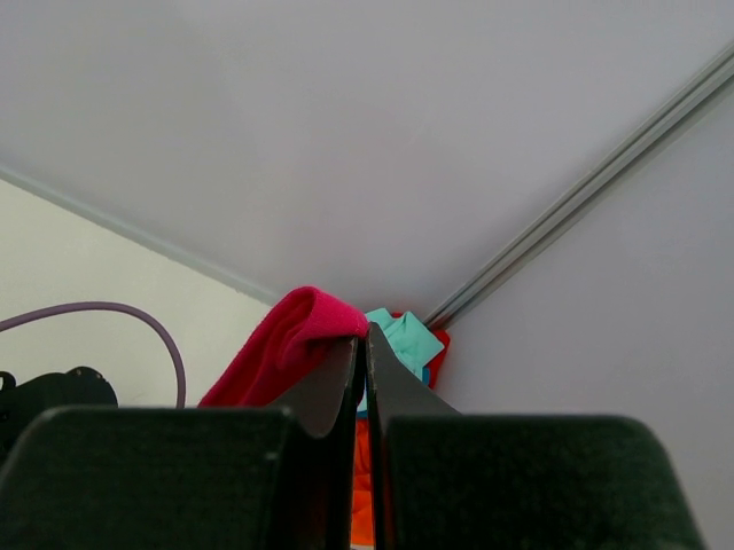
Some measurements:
(1) Which of these two is further from the camera: point 279,102, point 95,432?
Solution: point 279,102
(2) Tell me how far into the scene point 2,290 sits, measured from the camera. (Unit: cm)
Solution: 61.6
(3) So how much further back is point 220,101 than point 373,345, then, in cm?
Solution: 49.7
(4) Find the distance between point 95,432 and point 184,325. (Unit: cm)
Solution: 75.3
(5) how far is point 220,101 from point 373,345 in real life
(Unit: cm)
Solution: 59.6
(6) What is the depth value of point 184,325, in cm?
Solution: 72.7
(7) What depth would a depth sensor at the camera report for point 104,158, in cm?
Solution: 69.8
